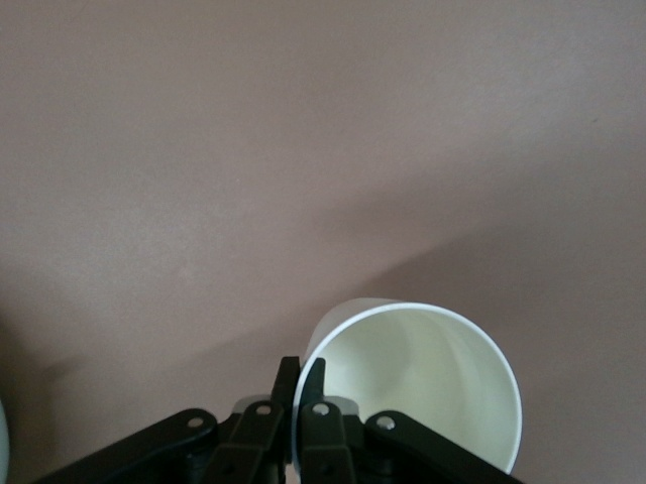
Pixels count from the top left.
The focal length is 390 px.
1. Range to point (460, 341)?
approx. 17.4 centimeters
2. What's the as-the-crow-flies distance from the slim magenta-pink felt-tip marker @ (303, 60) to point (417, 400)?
I can't spot any slim magenta-pink felt-tip marker.
3. I want to know how far the held cup @ (424, 372) is from the camera.
approx. 19.7 centimeters
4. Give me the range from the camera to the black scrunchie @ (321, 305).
I don't see the black scrunchie anywhere in the frame.
5. How far away from the viewer does point (109, 47) sit?
approx. 28.7 centimeters
